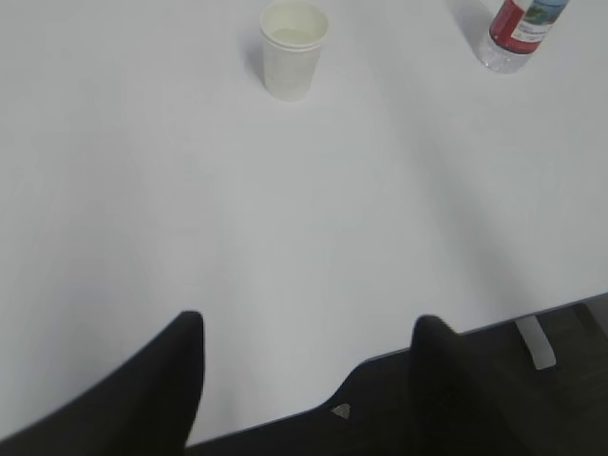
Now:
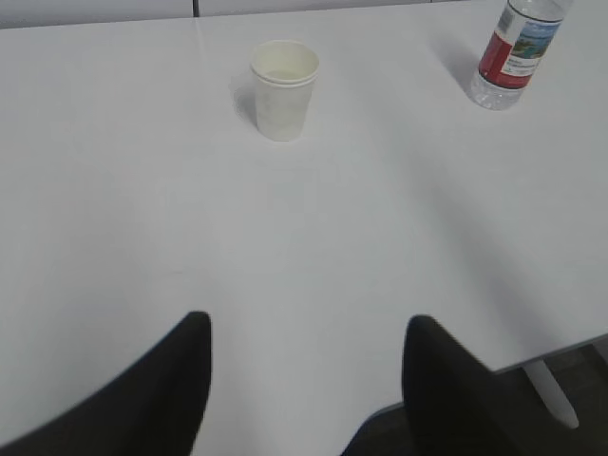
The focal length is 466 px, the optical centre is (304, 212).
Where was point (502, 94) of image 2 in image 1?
[510, 58]
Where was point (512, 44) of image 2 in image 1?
[525, 9]
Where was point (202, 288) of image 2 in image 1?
[211, 246]
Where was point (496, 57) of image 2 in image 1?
[508, 21]
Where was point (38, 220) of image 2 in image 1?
[58, 176]
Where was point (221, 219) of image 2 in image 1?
[229, 181]
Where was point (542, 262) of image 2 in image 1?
[527, 232]
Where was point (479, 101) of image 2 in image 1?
[487, 63]
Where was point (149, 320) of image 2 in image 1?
[164, 274]
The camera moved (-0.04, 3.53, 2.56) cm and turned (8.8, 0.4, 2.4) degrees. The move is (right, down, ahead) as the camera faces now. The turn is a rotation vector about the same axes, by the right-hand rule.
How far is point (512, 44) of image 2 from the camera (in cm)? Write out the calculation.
In image 1: (525, 9)
Lens distortion: small
Corrected for the turn = (525, 9) rotated by (-8.8, -0.4, -2.4) degrees = (503, 82)
Disparity in y = 82 - 44 = 38 px
Pixels from centre = 82 - 212 = -130 px
Depth = (focal length · move down - pixels from centre · move ahead) / disparity = (466 · 3.53 - (-130) · 2.56) / 38 = (1644.98 - (-332.8)) / 38 = 1977.78 / 38 = 52.0 cm
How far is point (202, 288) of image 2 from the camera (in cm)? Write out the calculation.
In image 1: (211, 246)
Lens distortion: small
Corrected for the turn = (211, 246) rotated by (-8.8, -0.4, -2.4) degrees = (208, 324)
Disparity in y = 324 - 288 = 36 px
Pixels from centre = 324 - 212 = 112 px
Depth = (focal length · move down - pixels from centre · move ahead) / disparity = (466 · 3.53 - 112 · 2.56) / 36 = (1644.98 - 286.72) / 36 = 1358.26 / 36 = 37.7 cm
